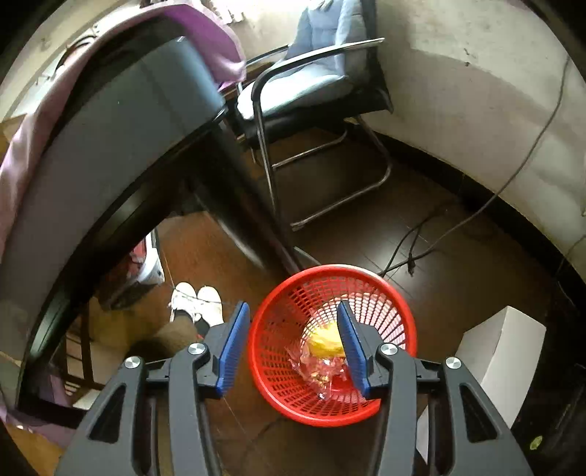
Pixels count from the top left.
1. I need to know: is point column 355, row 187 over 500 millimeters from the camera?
Yes.
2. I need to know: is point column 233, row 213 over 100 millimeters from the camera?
Yes.
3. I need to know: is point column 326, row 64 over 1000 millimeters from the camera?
No.
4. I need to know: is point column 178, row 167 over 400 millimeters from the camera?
No.
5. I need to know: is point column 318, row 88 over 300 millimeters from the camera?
Yes.
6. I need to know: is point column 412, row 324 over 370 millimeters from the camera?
No.
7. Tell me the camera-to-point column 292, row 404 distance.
231 millimeters.
